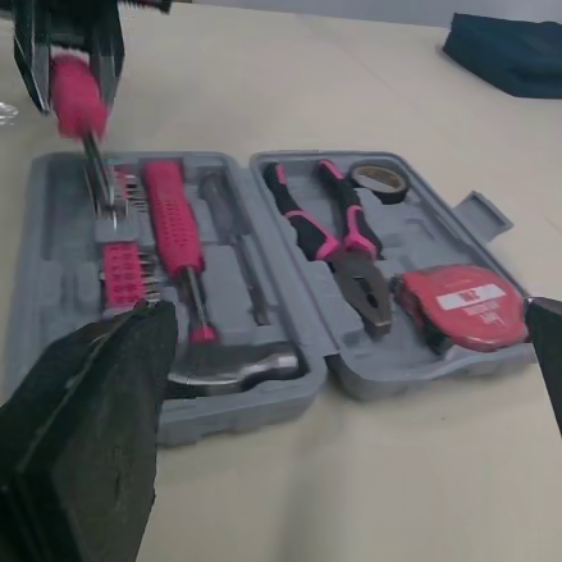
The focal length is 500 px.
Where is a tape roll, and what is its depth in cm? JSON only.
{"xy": [388, 184], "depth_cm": 36.1}
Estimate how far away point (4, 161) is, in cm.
31.3
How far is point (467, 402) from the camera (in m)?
0.23
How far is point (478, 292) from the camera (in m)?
0.26
